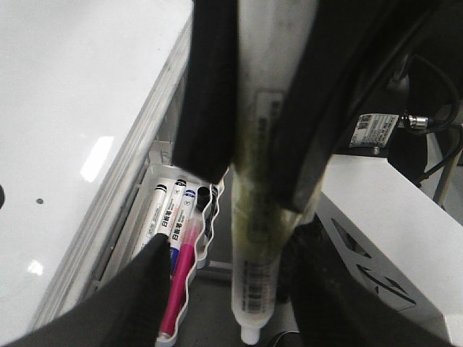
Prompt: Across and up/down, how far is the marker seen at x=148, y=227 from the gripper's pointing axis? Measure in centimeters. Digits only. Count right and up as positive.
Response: (-8.9, -14.1)

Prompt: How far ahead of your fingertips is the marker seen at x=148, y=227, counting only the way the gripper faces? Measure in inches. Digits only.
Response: 9.9

